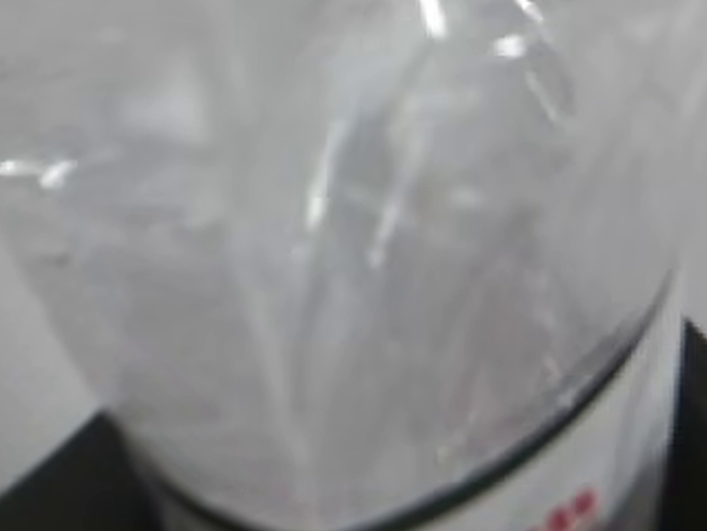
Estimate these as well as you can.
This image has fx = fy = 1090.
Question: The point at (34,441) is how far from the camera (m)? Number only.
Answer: 0.382

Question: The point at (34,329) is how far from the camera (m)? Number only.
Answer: 0.382

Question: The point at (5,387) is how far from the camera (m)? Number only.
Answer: 0.371

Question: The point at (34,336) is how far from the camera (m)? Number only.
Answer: 0.382

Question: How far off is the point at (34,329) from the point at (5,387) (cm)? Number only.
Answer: 2.1

